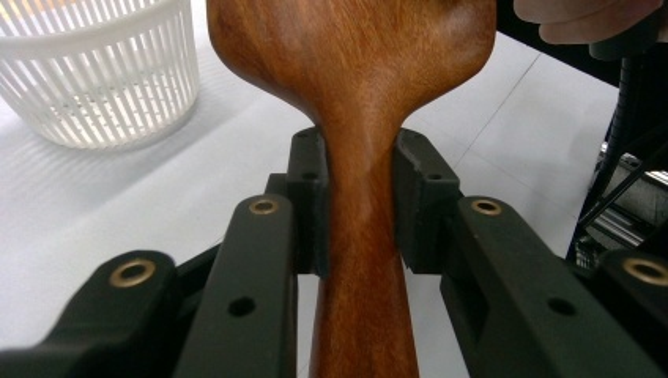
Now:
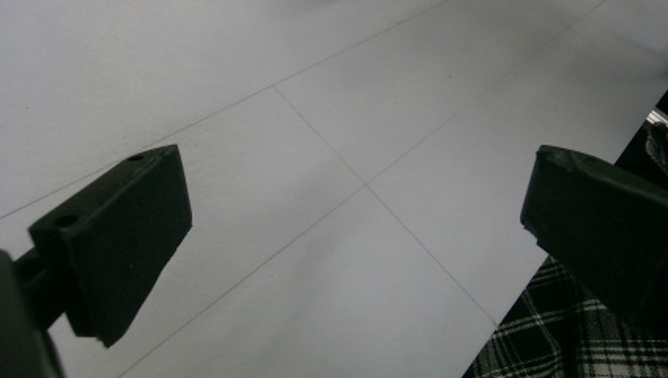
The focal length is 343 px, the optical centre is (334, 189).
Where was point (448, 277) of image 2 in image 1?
out of view
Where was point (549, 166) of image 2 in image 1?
on the gripper
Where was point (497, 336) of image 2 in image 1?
out of view
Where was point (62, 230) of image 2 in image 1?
on the gripper
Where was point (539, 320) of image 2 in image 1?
out of view
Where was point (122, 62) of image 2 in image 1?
out of view
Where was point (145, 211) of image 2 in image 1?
on the gripper
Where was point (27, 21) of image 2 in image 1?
out of view
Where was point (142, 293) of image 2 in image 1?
on the gripper
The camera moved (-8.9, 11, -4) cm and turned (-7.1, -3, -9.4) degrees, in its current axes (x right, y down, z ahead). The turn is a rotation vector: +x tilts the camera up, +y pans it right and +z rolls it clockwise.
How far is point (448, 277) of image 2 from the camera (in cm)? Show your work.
Match in image 1: out of view, so can't triangulate
Depth: about 19.4 cm
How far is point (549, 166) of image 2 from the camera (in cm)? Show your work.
Match in image 1: it moves with the camera, so can't triangulate
Depth: about 8.1 cm
